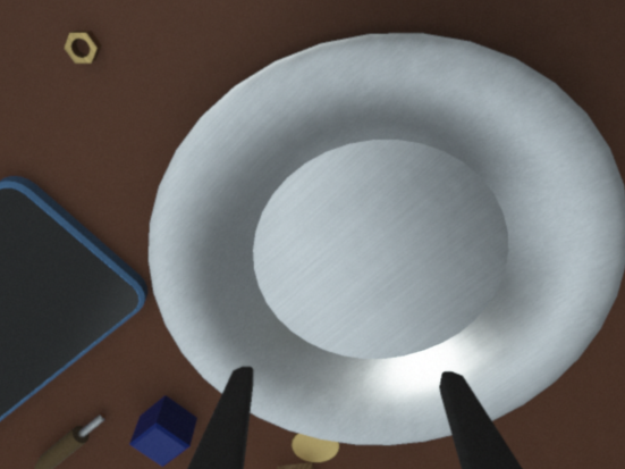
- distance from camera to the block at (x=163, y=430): 0.255 m
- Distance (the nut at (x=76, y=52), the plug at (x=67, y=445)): 0.184 m
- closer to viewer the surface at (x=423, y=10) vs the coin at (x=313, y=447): the surface at (x=423, y=10)
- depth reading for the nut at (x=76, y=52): 0.195 m
